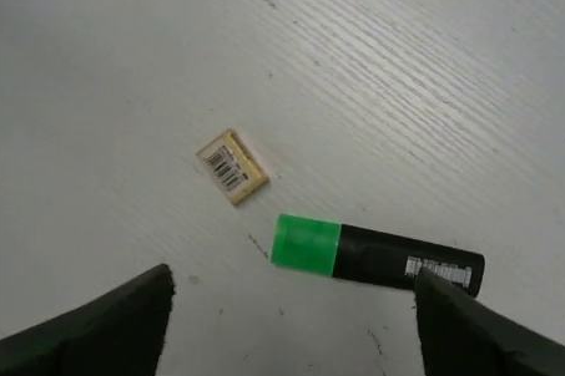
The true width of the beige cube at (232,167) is 2 cm.
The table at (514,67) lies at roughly 24 cm from the camera.
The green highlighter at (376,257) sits 24 cm from the camera.
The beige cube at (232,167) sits 24 cm from the camera.
